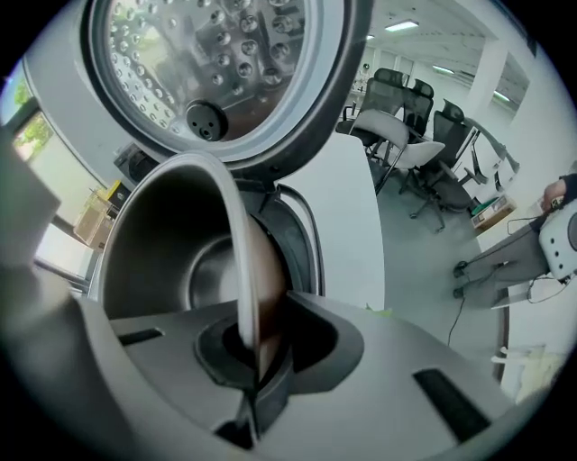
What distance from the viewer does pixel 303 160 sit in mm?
108

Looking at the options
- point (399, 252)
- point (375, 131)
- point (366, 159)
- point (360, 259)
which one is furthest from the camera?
point (399, 252)

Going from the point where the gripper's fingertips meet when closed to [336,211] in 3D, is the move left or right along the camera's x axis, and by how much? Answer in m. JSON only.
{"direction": "right", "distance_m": 0.146}

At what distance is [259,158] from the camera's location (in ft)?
0.397

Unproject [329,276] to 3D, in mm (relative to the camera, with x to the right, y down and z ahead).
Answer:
(96, 116, 291)

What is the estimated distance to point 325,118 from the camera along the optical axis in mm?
72

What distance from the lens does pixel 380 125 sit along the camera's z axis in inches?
30.26

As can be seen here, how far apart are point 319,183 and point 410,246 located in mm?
1302

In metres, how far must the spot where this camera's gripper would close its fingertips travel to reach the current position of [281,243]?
0.043

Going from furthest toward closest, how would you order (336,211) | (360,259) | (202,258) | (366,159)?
(366,159) → (336,211) → (360,259) → (202,258)

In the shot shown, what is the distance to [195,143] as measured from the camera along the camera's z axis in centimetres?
12.5

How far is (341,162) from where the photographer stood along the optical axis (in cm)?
46.7

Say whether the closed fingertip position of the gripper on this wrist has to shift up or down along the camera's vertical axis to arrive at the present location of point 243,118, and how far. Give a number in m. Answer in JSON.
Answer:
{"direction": "up", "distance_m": 0.148}

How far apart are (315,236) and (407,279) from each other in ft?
4.515

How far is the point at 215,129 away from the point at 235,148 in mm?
27

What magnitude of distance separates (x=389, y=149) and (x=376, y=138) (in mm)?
257

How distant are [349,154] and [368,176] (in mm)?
134

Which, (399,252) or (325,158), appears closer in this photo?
(325,158)

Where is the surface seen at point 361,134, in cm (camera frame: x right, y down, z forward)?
(67.9, -84.6, 102.4)

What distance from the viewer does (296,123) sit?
86 millimetres

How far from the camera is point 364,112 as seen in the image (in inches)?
31.54

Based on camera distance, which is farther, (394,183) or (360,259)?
(394,183)

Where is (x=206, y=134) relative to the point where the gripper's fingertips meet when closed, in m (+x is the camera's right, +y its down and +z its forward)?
(-0.075, -0.147, 0.005)

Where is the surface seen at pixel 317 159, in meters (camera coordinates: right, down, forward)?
(0.116, -0.253, 0.482)

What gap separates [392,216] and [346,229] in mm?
1270

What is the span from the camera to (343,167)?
45.4 centimetres
